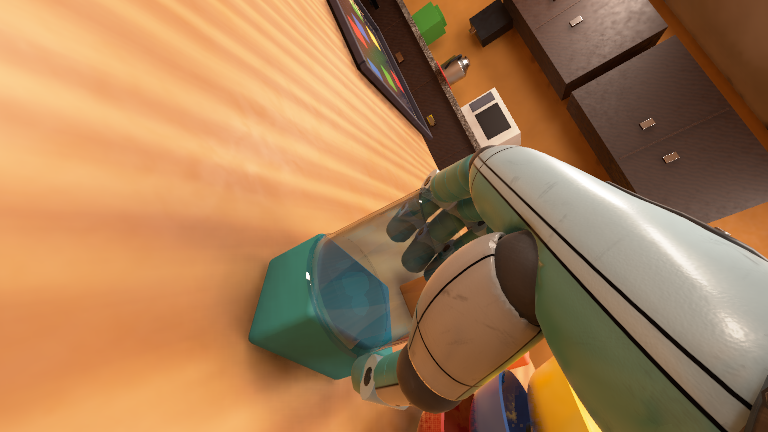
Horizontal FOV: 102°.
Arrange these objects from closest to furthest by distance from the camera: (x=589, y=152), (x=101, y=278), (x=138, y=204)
(x=101, y=278), (x=138, y=204), (x=589, y=152)

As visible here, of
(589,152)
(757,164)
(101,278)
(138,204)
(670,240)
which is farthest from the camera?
(589,152)

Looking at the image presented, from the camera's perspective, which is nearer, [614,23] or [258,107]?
[258,107]

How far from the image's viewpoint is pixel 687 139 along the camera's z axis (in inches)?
106.60

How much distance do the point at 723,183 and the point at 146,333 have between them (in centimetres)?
384.3

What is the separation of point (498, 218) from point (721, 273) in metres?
0.05

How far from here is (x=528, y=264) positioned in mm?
80

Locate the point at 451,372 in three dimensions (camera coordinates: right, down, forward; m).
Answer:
(0.021, 0.048, 0.095)

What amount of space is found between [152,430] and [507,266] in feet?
0.49

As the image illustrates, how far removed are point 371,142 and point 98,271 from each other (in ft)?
1.57

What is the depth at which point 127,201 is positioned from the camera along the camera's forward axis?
0.15m

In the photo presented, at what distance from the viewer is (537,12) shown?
129.10 inches

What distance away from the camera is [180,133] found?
0.661ft

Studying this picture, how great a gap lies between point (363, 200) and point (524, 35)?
413.1 cm

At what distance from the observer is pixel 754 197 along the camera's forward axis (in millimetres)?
2512

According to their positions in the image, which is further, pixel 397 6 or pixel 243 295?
pixel 397 6

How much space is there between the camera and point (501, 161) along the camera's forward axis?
0.378 feet

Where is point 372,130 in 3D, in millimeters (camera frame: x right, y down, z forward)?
(-23, -169, 615)

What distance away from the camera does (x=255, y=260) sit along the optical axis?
20.7 cm

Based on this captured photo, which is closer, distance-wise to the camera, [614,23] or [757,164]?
[757,164]

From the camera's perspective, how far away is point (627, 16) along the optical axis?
294.9cm

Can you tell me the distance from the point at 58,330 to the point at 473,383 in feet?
0.48

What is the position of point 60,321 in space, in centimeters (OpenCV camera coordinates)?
(-11.9, 3.9, 11.4)
